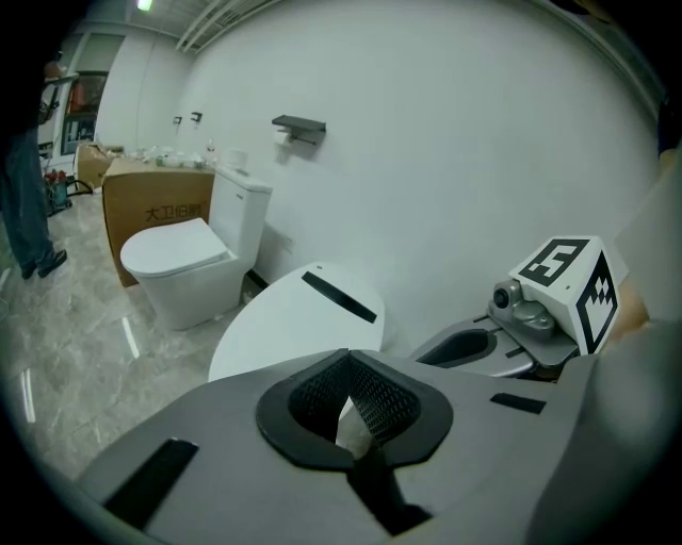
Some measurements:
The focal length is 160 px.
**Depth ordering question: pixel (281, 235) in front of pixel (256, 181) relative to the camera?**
nope

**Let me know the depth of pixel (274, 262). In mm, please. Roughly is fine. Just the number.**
947

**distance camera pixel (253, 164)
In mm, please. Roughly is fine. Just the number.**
821

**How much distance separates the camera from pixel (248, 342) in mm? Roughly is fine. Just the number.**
326

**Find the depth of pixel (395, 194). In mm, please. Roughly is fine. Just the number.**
587

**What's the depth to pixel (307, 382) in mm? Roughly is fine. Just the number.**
68

